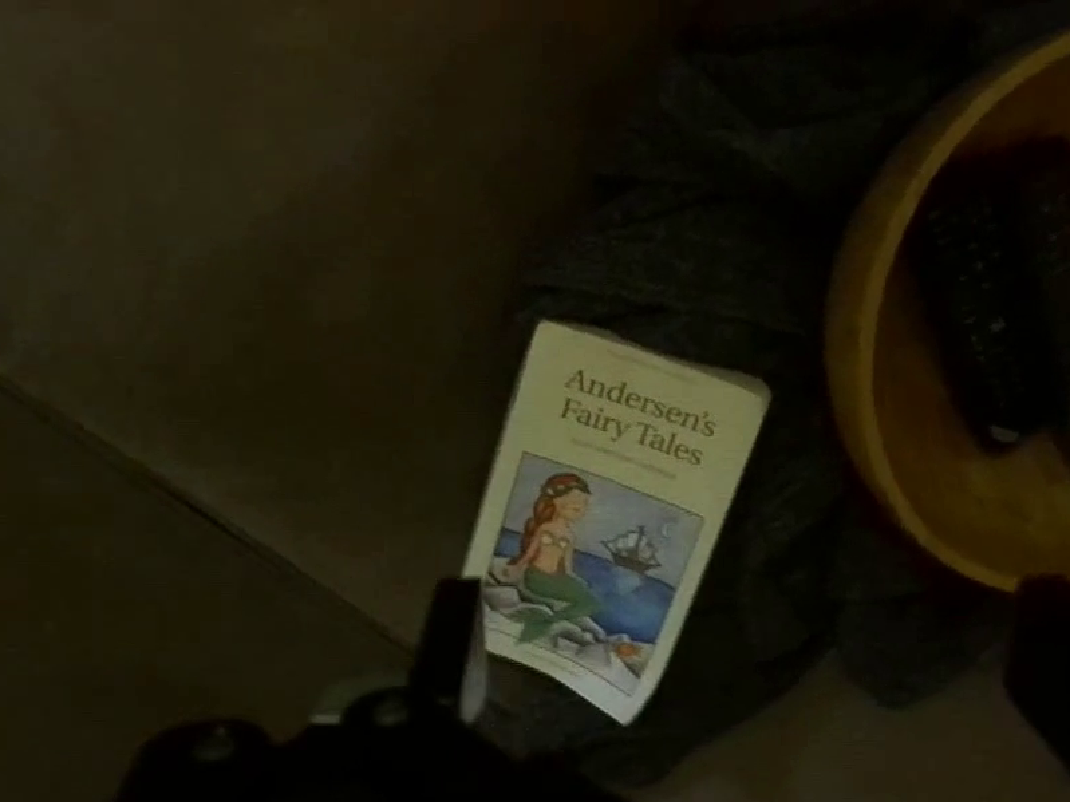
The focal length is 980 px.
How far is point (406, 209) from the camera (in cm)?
51.7
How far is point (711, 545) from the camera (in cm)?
52.1
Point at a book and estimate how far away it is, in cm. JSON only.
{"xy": [632, 426], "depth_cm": 51.8}
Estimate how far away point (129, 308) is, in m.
0.50
